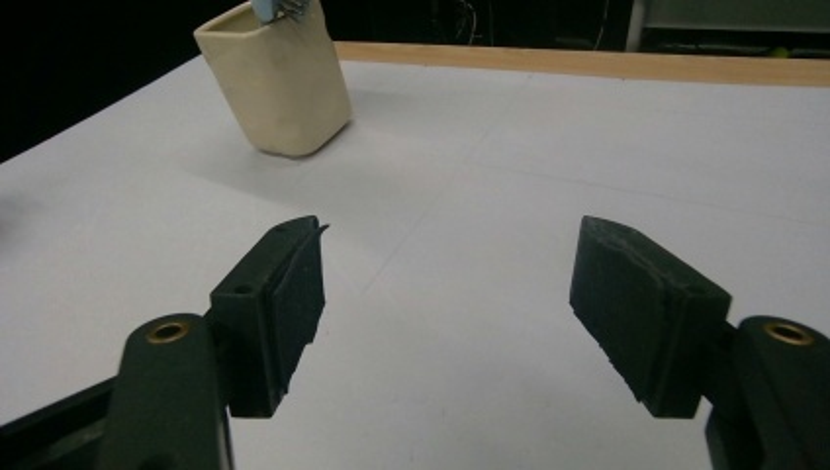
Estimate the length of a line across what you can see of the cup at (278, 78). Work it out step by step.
Physical size ≈ 9.7 cm
Endpoints: (229, 103), (336, 49)
Apparent size = sqrt((336 - 229)^2 + (103 - 49)^2) = 120 px
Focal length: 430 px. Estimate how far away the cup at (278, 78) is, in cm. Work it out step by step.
Distance = focal length * physical size / apparent size = 430 * 9.7 / 120 = 34.8 cm
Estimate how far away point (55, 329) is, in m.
0.270
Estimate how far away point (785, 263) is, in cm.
21.2
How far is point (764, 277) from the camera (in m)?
0.209
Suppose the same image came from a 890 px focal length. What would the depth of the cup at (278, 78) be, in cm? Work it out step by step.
Distance = focal length * physical size / apparent size = 890 * 9.7 / 120 = 71.9 cm
